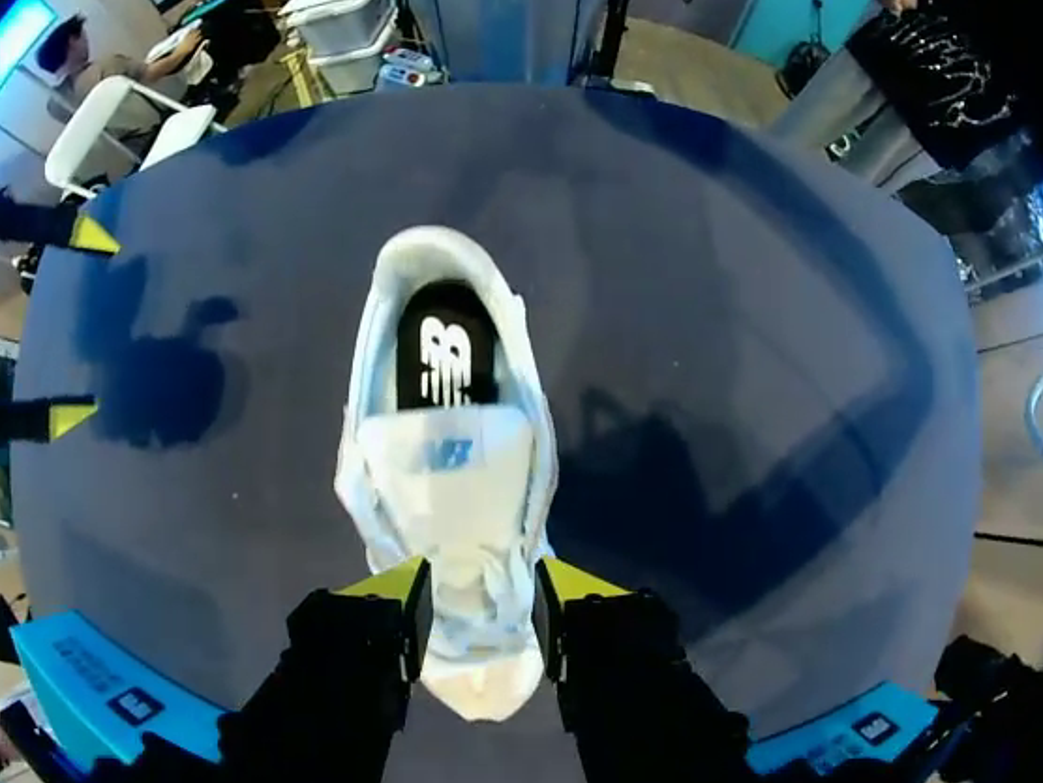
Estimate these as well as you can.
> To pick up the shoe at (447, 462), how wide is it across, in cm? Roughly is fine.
Roughly 10 cm.
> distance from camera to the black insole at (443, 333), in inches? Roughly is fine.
I'd say 9 in.
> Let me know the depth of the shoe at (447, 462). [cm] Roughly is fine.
The camera is 17 cm from the shoe at (447, 462).
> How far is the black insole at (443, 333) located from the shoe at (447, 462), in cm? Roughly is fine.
Looks like 8 cm.
